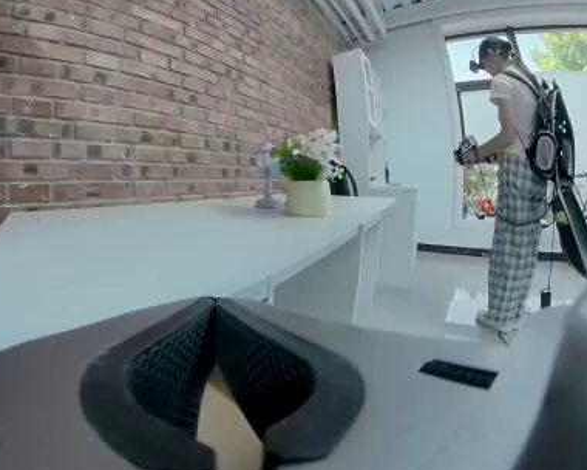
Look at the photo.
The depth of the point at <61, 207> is 41.8 centimetres.
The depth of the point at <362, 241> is 78.4 centimetres.
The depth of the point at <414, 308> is 160.0 centimetres.
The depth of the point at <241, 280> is 19.5 centimetres.
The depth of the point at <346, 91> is 177.7 centimetres.
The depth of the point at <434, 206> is 266.5 centimetres.
